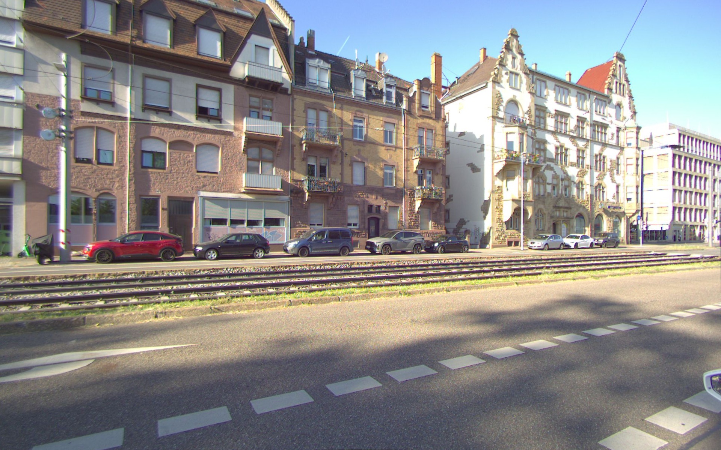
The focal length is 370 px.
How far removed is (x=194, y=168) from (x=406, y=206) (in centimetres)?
1674

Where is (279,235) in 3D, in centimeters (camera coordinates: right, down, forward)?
(-602, 56, 2646)

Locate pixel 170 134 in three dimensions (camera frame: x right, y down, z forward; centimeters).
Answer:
(-1200, -557, 2297)

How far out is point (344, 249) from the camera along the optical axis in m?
23.7

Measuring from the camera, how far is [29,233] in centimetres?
1963

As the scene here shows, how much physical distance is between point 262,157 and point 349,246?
8.81m

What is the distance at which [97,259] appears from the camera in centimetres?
1754

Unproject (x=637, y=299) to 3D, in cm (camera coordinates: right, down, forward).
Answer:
(587, 149, 793)

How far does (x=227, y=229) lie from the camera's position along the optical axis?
81.0ft

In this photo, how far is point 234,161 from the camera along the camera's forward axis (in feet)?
81.7

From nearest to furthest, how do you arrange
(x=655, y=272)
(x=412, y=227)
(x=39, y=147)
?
(x=655, y=272), (x=39, y=147), (x=412, y=227)

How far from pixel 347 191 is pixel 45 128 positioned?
1817 centimetres

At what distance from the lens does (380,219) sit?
30.7 meters

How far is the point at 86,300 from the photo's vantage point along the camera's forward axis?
27.1ft

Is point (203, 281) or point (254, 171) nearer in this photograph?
point (203, 281)

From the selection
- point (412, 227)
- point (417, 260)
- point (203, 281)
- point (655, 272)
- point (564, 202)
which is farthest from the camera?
point (564, 202)

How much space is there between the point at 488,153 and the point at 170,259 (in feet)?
98.9

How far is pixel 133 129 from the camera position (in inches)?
866

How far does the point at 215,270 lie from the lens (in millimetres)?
13275

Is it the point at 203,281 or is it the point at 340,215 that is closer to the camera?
the point at 203,281

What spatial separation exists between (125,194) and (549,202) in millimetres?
40772

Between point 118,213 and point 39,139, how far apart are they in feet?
16.9

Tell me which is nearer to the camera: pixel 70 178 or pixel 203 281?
pixel 203 281
